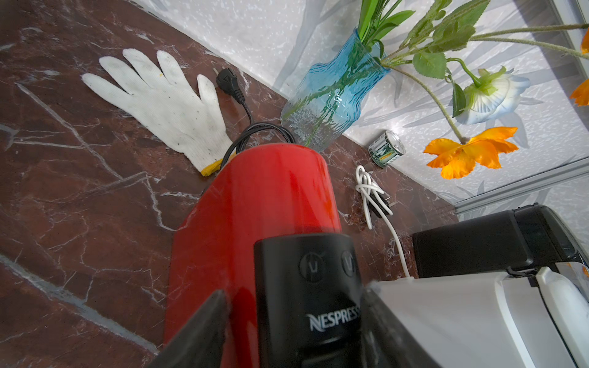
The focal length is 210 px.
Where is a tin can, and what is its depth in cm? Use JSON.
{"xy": [387, 148], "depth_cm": 53.9}
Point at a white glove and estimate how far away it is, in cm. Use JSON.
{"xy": [182, 119], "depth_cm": 30.4}
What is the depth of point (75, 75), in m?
0.26
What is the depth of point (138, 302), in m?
0.21
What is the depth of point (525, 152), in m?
0.59
